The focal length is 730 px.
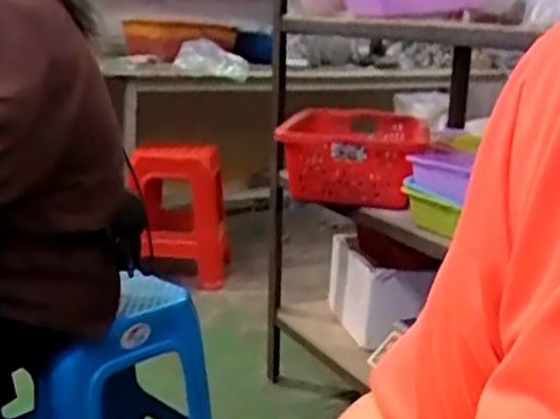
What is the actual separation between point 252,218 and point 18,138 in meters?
2.01

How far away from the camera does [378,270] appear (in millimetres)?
1607

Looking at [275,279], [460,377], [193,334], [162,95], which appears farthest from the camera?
[162,95]

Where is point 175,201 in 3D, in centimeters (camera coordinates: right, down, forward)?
(-40.8, -3.1, 288.4)

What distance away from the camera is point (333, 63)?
269.8 cm

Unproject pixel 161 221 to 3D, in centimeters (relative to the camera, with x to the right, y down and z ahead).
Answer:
(-45.1, 4.6, 280.6)

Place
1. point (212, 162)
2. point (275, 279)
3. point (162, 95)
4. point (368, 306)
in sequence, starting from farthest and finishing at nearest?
point (212, 162) > point (162, 95) > point (275, 279) > point (368, 306)

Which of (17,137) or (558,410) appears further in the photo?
(17,137)

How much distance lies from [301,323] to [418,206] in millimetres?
649

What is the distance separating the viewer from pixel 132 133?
6.798ft

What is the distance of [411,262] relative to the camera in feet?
5.41

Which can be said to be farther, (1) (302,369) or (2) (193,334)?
(1) (302,369)

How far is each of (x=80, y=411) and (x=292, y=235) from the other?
1688mm

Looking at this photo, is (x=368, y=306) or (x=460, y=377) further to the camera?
(x=368, y=306)

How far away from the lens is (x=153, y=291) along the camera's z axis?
123.9cm

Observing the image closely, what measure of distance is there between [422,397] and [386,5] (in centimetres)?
113.2

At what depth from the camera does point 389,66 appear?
2823mm

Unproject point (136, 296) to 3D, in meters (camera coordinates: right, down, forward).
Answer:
(-0.237, 0.143, 1.207)

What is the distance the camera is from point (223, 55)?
2.27 meters

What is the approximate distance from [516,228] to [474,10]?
1295mm

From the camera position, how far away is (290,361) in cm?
183.6

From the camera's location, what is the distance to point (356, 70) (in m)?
2.76

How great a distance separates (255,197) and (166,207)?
1.261ft
